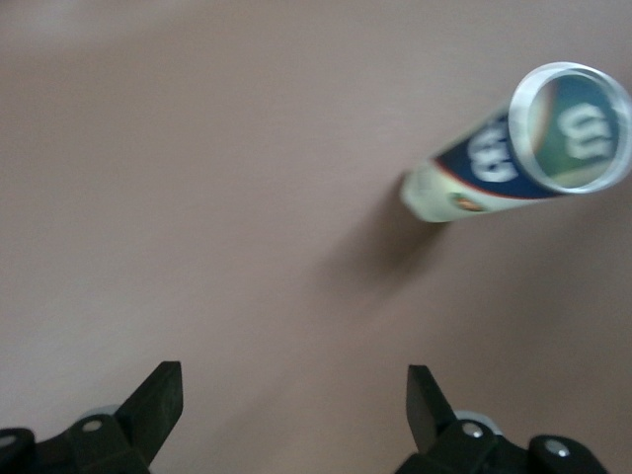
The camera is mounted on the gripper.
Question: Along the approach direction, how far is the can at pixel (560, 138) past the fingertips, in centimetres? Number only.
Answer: 10.6

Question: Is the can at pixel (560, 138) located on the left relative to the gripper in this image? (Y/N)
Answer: N.

